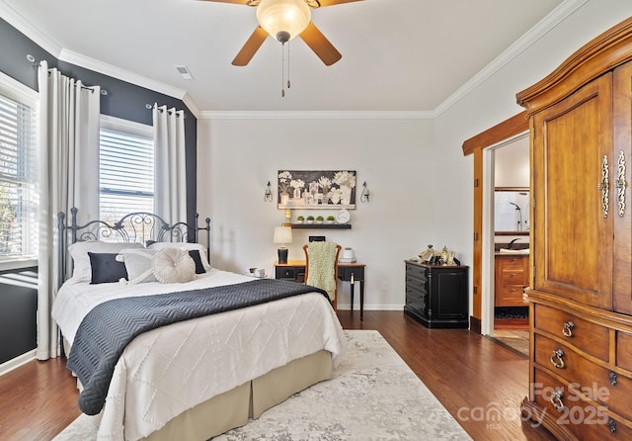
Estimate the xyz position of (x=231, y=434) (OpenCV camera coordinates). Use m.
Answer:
(-0.50, 1.26, 1.83)

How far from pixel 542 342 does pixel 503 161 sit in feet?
12.5

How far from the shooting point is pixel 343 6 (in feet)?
8.16

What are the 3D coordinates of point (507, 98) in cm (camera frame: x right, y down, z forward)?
(202, -129, 327)

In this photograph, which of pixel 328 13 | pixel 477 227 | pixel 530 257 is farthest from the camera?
pixel 477 227

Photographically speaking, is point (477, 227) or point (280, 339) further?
point (477, 227)

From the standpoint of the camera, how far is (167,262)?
2791mm

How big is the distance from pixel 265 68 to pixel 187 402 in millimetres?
3247

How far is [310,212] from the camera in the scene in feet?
15.8

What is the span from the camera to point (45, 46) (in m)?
2.97

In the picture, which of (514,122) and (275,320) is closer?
(275,320)

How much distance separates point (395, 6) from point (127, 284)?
3200 millimetres

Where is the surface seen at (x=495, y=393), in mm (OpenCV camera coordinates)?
(1358, 1306, 2350)

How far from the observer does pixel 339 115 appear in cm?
482

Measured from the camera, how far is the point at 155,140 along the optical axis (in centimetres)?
390

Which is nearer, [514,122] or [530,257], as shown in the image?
[530,257]

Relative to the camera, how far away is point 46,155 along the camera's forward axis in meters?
2.88

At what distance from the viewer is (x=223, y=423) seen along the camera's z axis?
1825 mm

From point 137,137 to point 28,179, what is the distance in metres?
1.23

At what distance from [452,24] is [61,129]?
12.4 feet

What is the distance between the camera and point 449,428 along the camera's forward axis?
1.89m

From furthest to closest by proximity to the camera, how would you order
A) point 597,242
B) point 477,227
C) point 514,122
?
point 477,227 → point 514,122 → point 597,242

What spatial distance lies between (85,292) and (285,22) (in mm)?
2440
